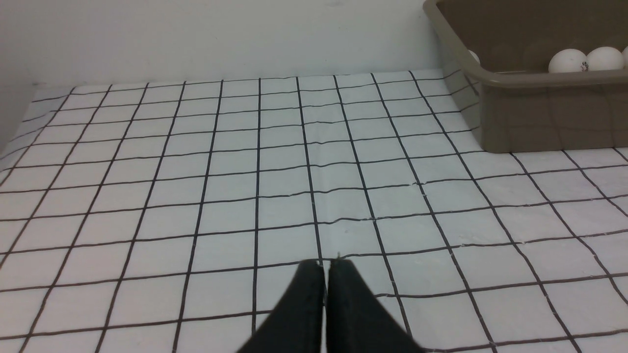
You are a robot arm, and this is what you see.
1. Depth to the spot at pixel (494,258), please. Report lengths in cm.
31.5
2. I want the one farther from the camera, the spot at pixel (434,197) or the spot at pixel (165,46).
spot at pixel (165,46)
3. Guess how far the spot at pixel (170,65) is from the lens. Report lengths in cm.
56.8
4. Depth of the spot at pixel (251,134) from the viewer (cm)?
46.3
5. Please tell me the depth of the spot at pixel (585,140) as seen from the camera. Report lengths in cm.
40.4
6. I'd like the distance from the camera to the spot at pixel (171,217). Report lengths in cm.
36.4
